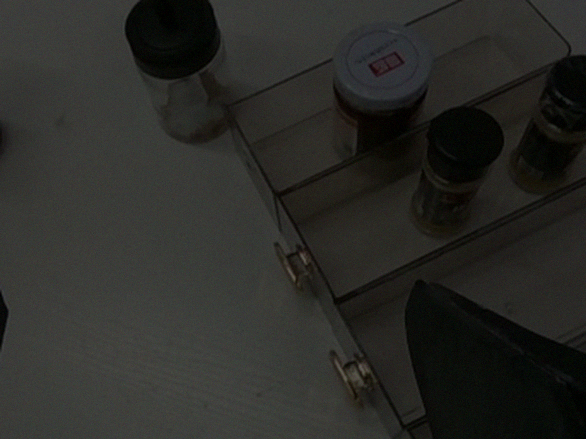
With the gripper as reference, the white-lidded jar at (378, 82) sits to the right.
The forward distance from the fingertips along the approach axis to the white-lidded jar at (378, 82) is 24.3cm.
